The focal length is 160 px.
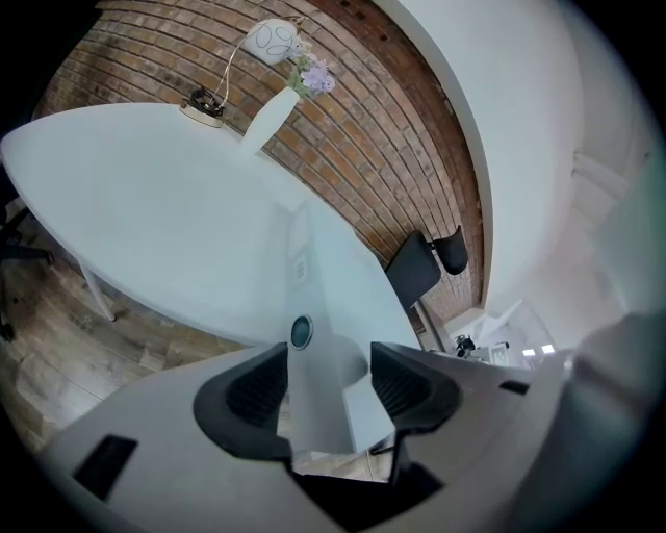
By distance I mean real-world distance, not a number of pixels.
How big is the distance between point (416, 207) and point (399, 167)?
24.5cm

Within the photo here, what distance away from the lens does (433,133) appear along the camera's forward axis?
0.490 m

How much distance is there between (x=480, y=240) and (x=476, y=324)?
1.913 m

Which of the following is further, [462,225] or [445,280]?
[445,280]

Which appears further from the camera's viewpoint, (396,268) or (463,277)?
(463,277)

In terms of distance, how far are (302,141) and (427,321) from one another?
140.8 centimetres

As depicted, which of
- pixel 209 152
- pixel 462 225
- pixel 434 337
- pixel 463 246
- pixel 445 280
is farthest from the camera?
pixel 445 280

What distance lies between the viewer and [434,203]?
72.9cm

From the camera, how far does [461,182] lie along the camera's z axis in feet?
2.136

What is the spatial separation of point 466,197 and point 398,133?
0.575 m

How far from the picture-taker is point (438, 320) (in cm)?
157.1

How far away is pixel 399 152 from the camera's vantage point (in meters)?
0.547

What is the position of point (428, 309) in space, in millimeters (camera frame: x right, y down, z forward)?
(837, 387, 1248)

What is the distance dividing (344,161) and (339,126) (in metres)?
0.136

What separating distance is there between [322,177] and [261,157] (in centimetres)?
24.4

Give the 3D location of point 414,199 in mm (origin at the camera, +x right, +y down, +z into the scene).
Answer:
(406, -334, 704)

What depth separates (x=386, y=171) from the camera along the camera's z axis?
59.8cm

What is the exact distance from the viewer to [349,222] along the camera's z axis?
0.743 metres

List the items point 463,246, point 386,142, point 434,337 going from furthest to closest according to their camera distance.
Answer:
1. point 434,337
2. point 463,246
3. point 386,142

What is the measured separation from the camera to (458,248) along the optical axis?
700 mm

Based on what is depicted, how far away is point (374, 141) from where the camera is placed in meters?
0.510

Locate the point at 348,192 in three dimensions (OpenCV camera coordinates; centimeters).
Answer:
(6.3, -32.0, 64.2)

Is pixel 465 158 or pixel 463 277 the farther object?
pixel 463 277
